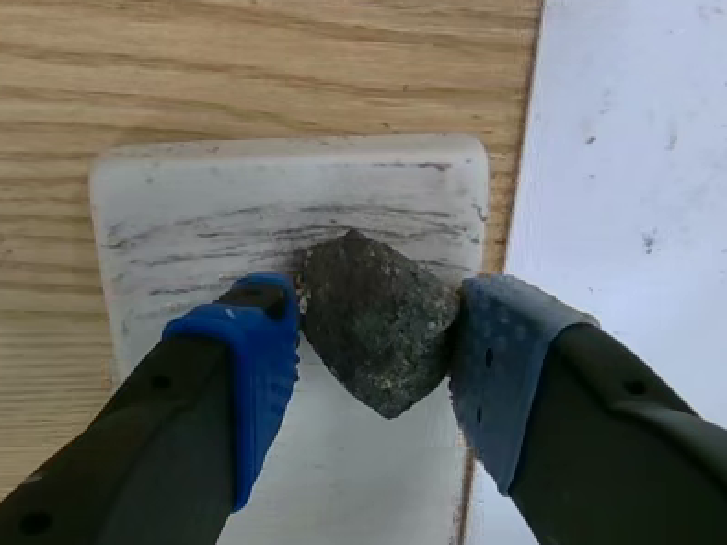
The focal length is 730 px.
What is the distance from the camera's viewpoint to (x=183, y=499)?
9.7 centimetres

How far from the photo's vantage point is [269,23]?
11.4 centimetres

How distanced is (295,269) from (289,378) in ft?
0.07

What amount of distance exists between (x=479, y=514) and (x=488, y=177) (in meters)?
0.08

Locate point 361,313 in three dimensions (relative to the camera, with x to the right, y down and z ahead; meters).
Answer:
(0.000, 0.007, 0.129)

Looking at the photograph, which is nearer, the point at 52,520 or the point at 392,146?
the point at 52,520

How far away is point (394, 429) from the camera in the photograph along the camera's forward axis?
133 mm

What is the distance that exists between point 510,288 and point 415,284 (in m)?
0.02

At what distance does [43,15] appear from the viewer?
10.9cm

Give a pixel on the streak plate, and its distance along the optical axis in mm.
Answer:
(216, 216), 112 mm

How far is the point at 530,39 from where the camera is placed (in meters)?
0.12

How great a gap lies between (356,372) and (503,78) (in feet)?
0.19

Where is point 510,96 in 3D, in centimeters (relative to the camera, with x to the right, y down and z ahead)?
(2.4, -2.9, 12.4)

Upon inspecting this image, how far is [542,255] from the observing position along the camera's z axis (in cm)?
13.5

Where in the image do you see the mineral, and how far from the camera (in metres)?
[380, 319], 0.129 metres

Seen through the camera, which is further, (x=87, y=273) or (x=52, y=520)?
(x=87, y=273)

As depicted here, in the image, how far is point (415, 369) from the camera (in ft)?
0.44

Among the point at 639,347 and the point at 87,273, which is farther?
the point at 639,347

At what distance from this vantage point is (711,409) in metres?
0.15
